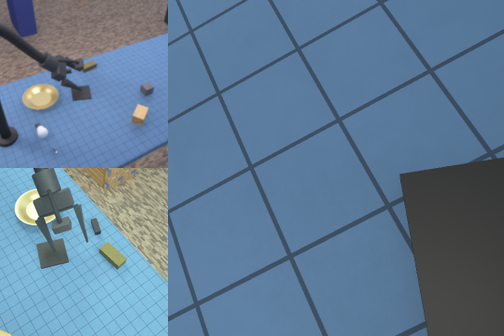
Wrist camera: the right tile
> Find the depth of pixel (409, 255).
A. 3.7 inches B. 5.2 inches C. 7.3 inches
B
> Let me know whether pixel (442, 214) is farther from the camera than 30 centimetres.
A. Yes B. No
B
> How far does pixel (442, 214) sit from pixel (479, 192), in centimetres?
1.2 centimetres.
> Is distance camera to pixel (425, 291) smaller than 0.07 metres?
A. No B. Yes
A
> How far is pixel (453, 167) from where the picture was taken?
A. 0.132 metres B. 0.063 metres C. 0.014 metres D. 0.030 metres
A
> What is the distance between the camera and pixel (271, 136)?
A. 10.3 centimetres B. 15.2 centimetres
B
